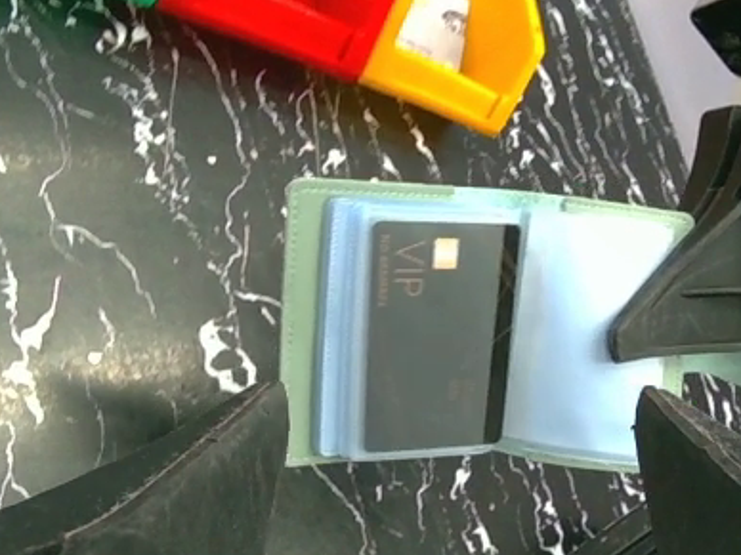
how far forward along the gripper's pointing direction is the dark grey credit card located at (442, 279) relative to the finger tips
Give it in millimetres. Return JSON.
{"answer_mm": 96}
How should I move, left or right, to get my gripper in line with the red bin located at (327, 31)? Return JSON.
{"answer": "left"}
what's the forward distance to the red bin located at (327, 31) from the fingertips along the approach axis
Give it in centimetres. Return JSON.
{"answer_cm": 31.1}
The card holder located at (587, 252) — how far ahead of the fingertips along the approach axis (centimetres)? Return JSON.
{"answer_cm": 11.6}
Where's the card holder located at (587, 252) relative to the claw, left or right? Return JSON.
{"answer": "right"}
